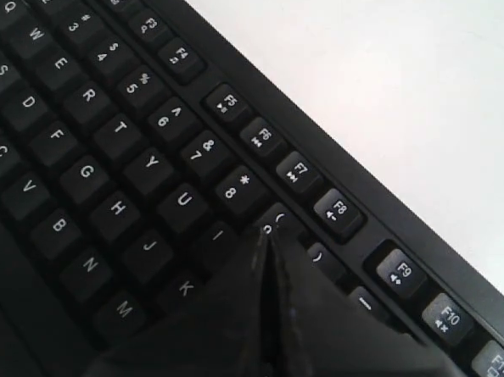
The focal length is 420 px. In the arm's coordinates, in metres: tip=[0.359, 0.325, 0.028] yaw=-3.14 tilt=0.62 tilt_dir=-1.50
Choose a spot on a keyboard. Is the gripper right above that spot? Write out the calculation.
Keyboard: at (139, 158)
Going straight down, the gripper lands at: (268, 279)
Offset right in the image ≈ -0.047 m
Offset up in the image ≈ 0.042 m
Image right, in the arm's axes = (cos(yaw), sin(yaw)) = (cos(-3.14), sin(-3.14)) = (-1.000, -0.002)
Image up, in the arm's axes = (-sin(yaw), cos(yaw)) = (0.002, -1.000)
Move = offset right × image right + offset up × image up = -0.047 × (-1.000, -0.002) + 0.042 × (0.002, -1.000) = (0.047, -0.042) m
New position = tip + move = (0.359, 0.325) + (0.047, -0.042) = (0.406, 0.283) m
Distance to move = √(0.047² + (-0.042)²) = 0.063 m
Lined up (within 0.02 m)? 0.063 ≥ 0.02, so no
